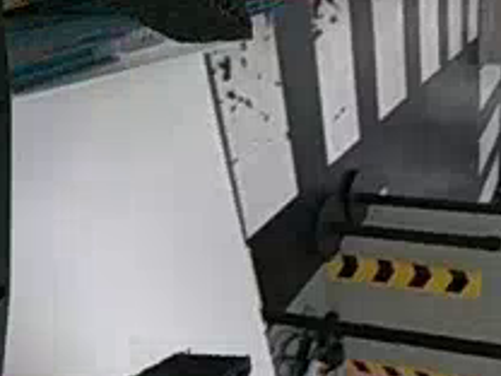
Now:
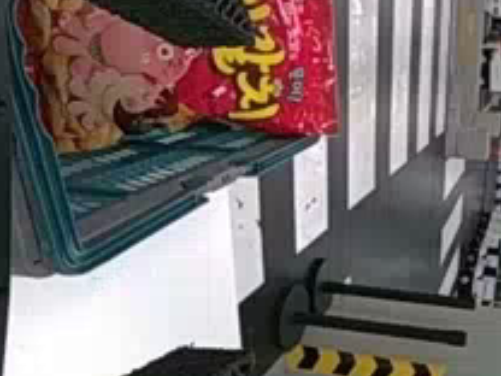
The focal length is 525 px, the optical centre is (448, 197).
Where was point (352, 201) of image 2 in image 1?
[384, 111]
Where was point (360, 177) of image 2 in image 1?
[390, 86]
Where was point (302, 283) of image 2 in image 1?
[336, 194]
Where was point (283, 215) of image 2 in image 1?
[311, 128]
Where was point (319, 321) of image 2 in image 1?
[356, 231]
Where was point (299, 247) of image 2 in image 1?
[331, 158]
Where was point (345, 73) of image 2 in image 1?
out of view
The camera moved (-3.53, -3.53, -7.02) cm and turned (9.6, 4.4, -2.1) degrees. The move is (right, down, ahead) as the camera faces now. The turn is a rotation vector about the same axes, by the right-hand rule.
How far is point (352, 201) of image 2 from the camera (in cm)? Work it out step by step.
In image 1: (384, 111)
Lens distortion: small
Corrected for the turn = (384, 111) rotated by (-9.6, -4.4, 2.1) degrees = (345, 196)
Parallax in x = 345 - 352 = -7 px, too small to triangulate
Estimated depth ~ 341.1 cm
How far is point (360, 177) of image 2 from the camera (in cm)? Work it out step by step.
In image 1: (390, 86)
Lens distortion: small
Corrected for the turn = (390, 86) rotated by (-9.6, -4.4, 2.1) degrees = (353, 172)
Parallax in x = 353 - 360 = -7 px, too small to triangulate
Estimated depth ~ 350.8 cm
